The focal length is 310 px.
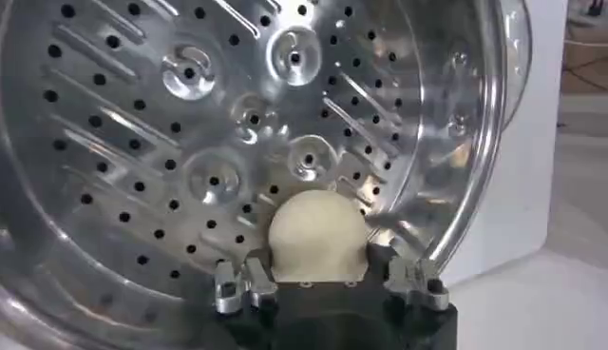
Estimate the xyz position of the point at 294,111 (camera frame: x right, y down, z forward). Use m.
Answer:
(-0.009, -0.049, 0.224)

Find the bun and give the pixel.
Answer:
(315,234)

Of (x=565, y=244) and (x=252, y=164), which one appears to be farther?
(x=565, y=244)

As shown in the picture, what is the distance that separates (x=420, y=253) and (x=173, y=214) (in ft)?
0.57

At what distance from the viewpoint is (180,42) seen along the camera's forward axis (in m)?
0.19

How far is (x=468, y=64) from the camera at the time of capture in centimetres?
19.9

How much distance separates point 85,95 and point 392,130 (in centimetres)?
21.4

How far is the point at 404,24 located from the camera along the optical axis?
0.756 ft

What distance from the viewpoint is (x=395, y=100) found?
0.814ft

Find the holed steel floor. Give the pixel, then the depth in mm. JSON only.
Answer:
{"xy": [238, 144], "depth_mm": 217}

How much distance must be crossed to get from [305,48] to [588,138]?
1.25m

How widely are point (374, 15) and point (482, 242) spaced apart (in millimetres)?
456

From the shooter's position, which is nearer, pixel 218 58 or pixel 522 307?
pixel 218 58

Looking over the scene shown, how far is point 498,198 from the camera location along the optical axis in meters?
0.52

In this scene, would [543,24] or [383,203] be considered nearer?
[383,203]

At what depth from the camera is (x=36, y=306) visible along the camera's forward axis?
14.4 centimetres

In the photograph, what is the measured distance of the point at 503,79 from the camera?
0.613 feet

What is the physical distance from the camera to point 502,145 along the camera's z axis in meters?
0.49

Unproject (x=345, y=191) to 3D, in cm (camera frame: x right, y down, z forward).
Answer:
(3.1, 1.0, 25.0)
